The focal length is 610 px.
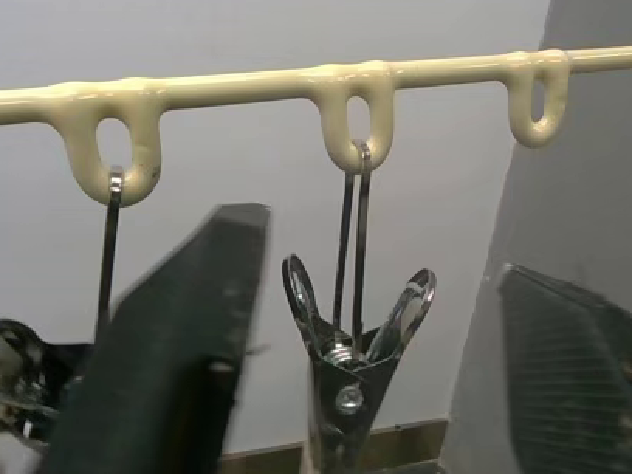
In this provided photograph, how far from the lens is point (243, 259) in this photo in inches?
3.35

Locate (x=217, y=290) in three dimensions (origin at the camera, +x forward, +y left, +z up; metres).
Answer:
(0.079, 0.013, -0.007)

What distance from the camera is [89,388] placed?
0.07 meters

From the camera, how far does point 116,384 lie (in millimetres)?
74

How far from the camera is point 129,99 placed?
0.466 feet

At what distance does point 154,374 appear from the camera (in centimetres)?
7.4

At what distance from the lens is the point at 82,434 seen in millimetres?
70

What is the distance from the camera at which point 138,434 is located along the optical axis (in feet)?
0.23

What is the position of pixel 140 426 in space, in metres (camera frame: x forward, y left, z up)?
(0.070, 0.020, -0.022)

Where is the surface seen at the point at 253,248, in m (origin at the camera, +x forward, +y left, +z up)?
(0.088, 0.009, -0.002)

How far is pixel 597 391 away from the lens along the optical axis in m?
0.07

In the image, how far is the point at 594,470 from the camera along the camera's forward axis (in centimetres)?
7.0
